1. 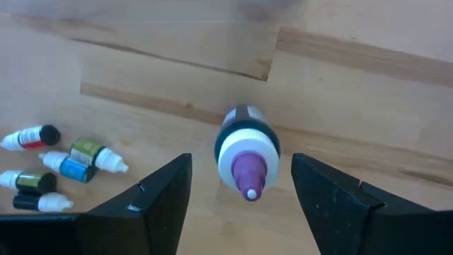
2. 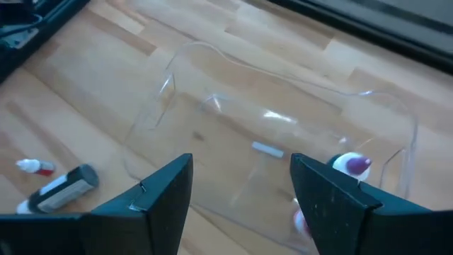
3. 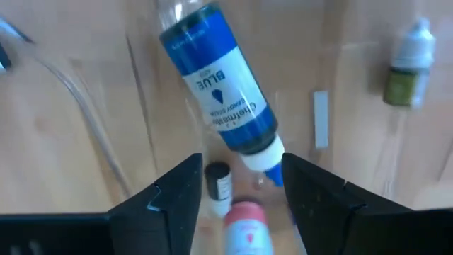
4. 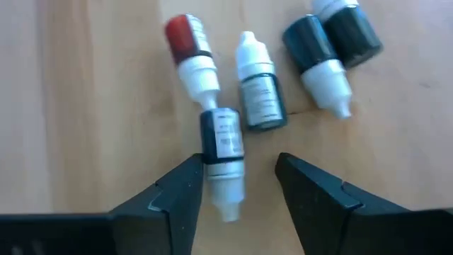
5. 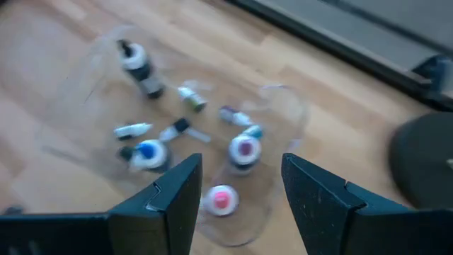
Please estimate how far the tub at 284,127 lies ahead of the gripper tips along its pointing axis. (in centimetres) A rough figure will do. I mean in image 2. 22
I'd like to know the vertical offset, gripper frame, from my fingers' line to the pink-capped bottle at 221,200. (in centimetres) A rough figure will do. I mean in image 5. 8 down
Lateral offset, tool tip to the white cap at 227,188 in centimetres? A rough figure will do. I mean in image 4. 1 left
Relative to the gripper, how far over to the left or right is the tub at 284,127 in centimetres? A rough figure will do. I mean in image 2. 7 right
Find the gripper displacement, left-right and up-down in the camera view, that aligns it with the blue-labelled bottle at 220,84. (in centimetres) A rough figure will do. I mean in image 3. 1 left and 3 up
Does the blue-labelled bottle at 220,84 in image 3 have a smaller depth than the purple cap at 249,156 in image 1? Nope.
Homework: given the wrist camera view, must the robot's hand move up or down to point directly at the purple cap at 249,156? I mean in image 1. up
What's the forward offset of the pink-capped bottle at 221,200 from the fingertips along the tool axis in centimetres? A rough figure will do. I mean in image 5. 8
